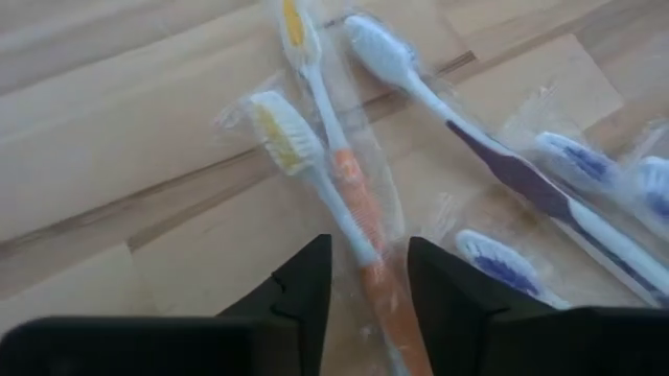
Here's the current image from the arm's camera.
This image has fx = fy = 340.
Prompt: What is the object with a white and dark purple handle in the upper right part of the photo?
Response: A wrapped toothbrush

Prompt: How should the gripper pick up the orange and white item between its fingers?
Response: It should grasp the handle gently and avoid pressing on the bristles.

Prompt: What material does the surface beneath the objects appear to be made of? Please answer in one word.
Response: Wood

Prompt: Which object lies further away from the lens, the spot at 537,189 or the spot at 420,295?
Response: The spot at 537,189.

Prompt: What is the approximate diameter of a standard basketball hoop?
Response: About 46 centimetres (18 inches)

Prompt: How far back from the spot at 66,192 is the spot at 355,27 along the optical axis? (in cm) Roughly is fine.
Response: 2 cm.

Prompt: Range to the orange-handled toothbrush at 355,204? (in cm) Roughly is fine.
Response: 13 cm.

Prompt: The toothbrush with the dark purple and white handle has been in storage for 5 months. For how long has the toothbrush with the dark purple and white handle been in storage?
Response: It has been in storage for 5 months.

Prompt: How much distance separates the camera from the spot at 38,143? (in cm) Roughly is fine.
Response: 12 cm.

